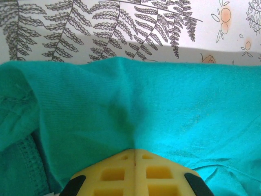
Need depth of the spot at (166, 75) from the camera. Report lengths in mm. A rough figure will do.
About 89 millimetres.

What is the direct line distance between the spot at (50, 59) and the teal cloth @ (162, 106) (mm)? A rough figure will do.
About 64 millimetres.

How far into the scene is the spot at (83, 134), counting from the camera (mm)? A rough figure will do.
About 71 millimetres.

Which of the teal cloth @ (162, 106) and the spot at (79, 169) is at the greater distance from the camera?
The teal cloth @ (162, 106).

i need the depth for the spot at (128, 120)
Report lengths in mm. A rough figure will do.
About 85 millimetres.

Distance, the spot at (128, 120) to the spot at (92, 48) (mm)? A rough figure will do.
About 43 millimetres.

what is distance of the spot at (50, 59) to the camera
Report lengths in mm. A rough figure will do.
About 75 millimetres.

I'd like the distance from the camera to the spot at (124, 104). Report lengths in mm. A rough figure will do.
About 82 millimetres.

